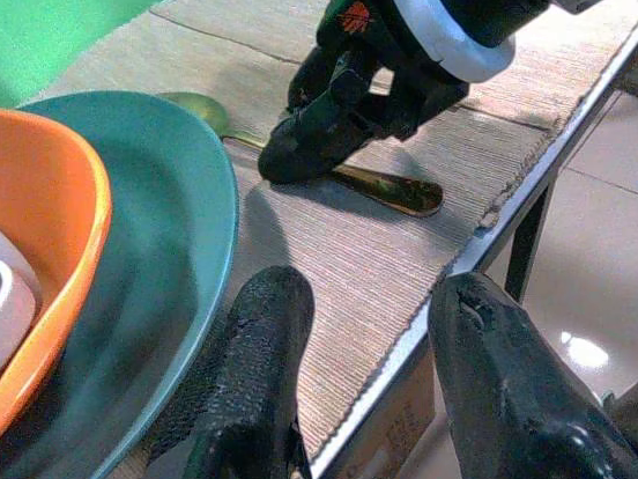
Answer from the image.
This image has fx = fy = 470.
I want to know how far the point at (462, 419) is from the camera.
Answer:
7.6 cm
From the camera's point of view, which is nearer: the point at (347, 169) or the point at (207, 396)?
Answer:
The point at (207, 396)
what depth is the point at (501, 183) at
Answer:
20.4 cm
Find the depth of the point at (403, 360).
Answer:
16.6 cm
